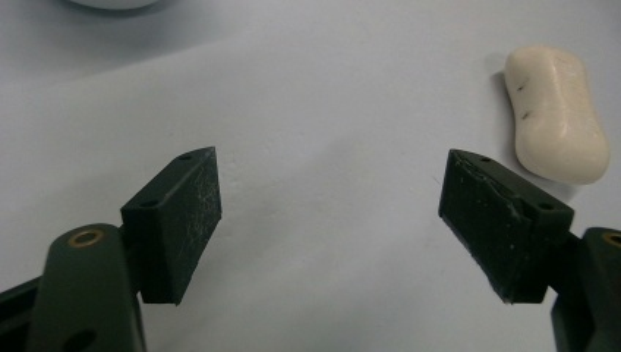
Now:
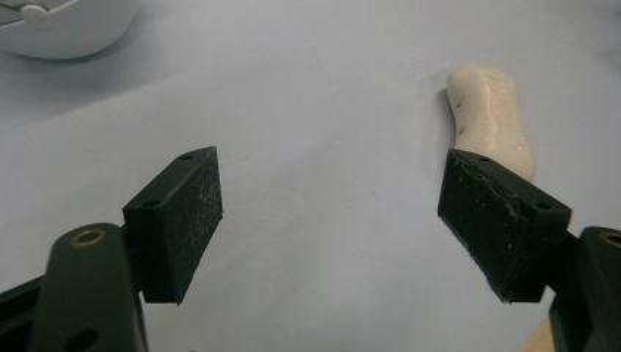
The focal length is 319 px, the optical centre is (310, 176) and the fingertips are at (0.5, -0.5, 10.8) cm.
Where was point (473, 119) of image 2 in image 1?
[540, 102]
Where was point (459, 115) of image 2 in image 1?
[520, 98]
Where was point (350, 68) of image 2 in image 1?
[403, 43]
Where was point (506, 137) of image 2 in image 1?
[580, 122]
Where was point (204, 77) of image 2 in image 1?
[254, 42]
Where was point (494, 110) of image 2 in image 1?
[565, 94]
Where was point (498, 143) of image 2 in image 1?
[573, 128]
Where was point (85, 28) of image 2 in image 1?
out of view
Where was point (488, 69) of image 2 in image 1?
[555, 51]
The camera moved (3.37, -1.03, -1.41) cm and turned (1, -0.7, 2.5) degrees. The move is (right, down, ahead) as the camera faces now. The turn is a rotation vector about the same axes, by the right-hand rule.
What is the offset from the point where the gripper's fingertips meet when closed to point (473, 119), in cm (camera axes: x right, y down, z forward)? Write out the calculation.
Match in image 1: (540, 102)
Lens distortion: small
Corrected for the turn = (540, 102) rotated by (-1, 0.7, -2.5) degrees = (542, 97)
Disparity in x = 542 − 473 = 69 px
Pixels from centre = 542 − 310 = 232 px
Depth = (focal length × move right − pixels from centre × move ahead) / disparity = (319 × 3.37 − 232 × (-1.41)) / 69 = (1075.03 − (-327.12)) / 69 = 1402.15 / 69 = 20.3 cm
Right of the camera = (x − centre x) × depth / focal length = (473 − 310) × 20.3 / 319 = 10.4 cm
Down from the camera = (y − centre y) × depth / focal length = (119 − 176) × 20.3 / 319 = -3.6 cm
From the fingertips = (right, down, depth) − fingertips = (10.4, -3.6, 20.3) − (0.5, -0.5, 10.8) = (9.9, -3.1, 9.5) cm
If I closed now, would that point be between the fingertips? no
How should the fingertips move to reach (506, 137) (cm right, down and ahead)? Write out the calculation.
Match in image 1: (580, 122)
Lens distortion: small
Corrected for the turn = (580, 122) rotated by (-1, 0.7, -2.5) degrees = (583, 115)
Disparity in x = 583 − 506 = 77 px
Pixels from centre = 583 − 310 = 273 px
Depth = (focal length × move right − pixels from centre × move ahead) / disparity = (319 × 3.37 − 273 × (-1.41)) / 77 = (1075.03 − (-384.93)) / 77 = 1459.96 / 77 = 19.0 cm
Right of the camera = (x − centre x) × depth / focal length = (506 − 310) × 19.0 / 319 = 11.7 cm
Down from the camera = (y − centre y) × depth / focal length = (137 − 176) × 19.0 / 319 = -2.3 cm
From the fingertips = (right, down, depth) − fingertips = (11.7, -2.3, 19.0) − (0.5, -0.5, 10.8) = (11.2, -1.8, 8.2) cm
If I closed now, would that point be between the fingertips? no
